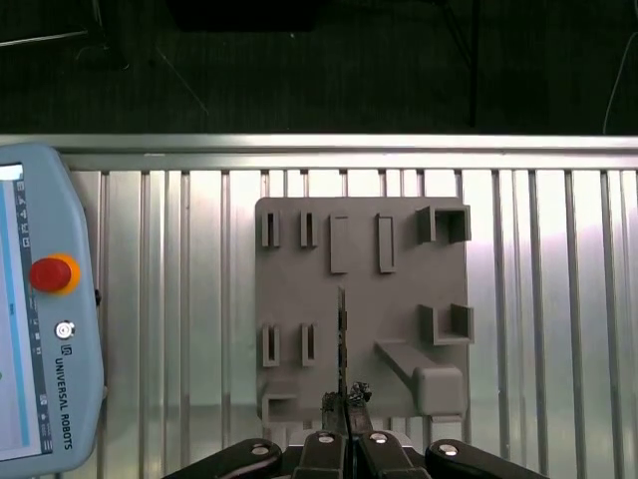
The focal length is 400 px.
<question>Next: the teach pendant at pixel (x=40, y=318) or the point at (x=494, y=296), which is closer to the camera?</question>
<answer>I'd say the teach pendant at pixel (x=40, y=318).</answer>
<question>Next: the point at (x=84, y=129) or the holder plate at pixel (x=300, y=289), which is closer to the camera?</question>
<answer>I'd say the holder plate at pixel (x=300, y=289).</answer>
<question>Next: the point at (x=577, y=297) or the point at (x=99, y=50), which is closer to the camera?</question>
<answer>I'd say the point at (x=577, y=297).</answer>
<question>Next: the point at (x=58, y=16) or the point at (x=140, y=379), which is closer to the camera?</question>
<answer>I'd say the point at (x=140, y=379).</answer>
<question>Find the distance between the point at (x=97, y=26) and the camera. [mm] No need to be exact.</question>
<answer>Depth: 1045mm.</answer>
